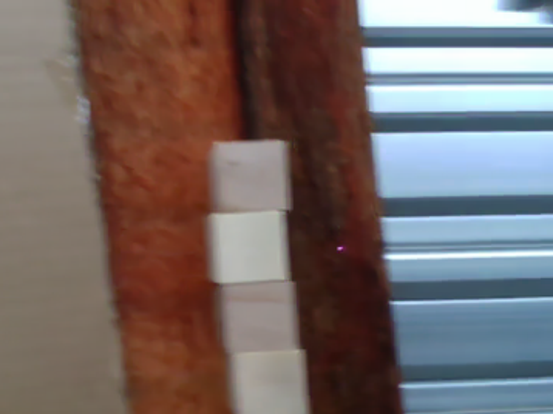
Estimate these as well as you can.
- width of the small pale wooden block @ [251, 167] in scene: 3 centimeters
